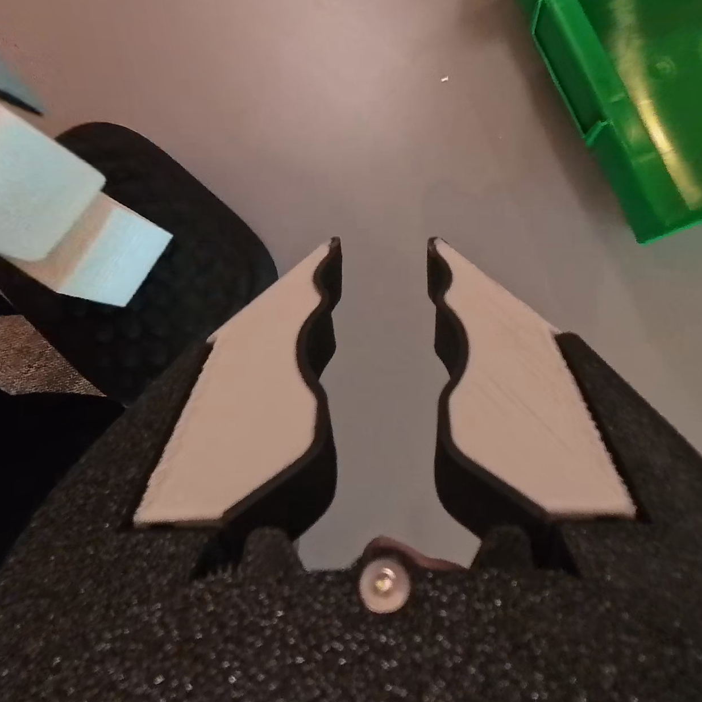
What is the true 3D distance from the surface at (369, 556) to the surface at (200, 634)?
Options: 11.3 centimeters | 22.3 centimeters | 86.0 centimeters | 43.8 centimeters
22.3 centimeters
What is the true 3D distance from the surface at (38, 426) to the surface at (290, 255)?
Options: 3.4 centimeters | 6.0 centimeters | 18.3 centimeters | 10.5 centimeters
18.3 centimeters
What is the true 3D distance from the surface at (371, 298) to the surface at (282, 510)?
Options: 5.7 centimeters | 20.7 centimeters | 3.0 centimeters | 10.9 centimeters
20.7 centimeters
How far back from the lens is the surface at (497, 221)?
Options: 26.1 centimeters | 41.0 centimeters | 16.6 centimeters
26.1 centimeters
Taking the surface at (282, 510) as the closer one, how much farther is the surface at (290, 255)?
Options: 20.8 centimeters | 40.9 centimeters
20.8 centimeters
